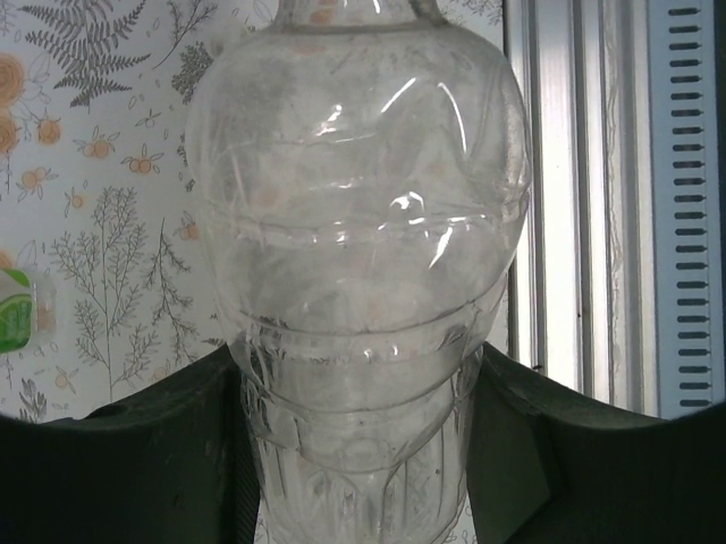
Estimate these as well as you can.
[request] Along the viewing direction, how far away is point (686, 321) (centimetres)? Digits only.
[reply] 28.4
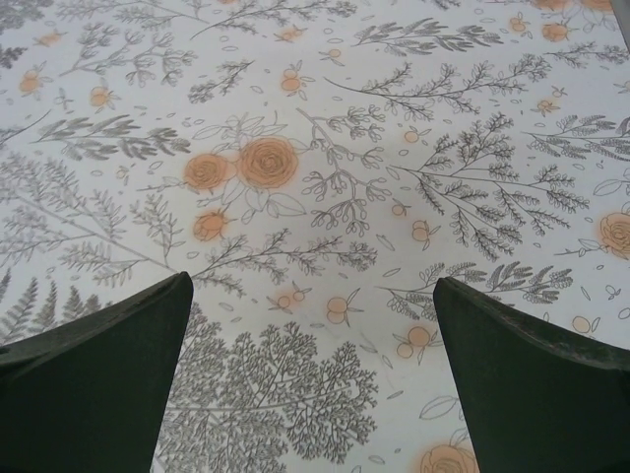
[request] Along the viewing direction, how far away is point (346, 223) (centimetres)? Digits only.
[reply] 23.7
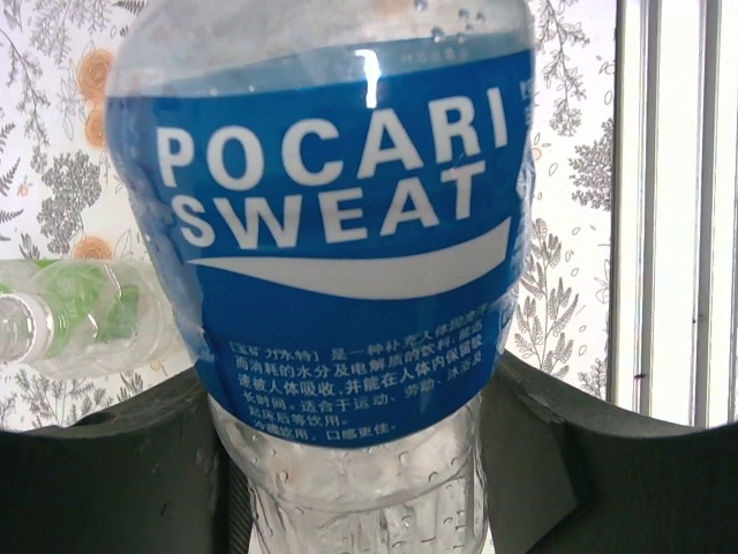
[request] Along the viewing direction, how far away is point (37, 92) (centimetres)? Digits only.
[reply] 36.9
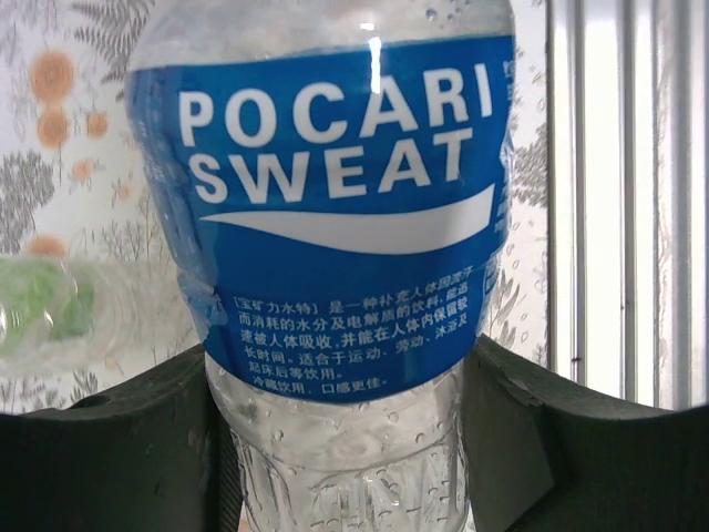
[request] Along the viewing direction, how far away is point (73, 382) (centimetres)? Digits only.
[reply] 34.1
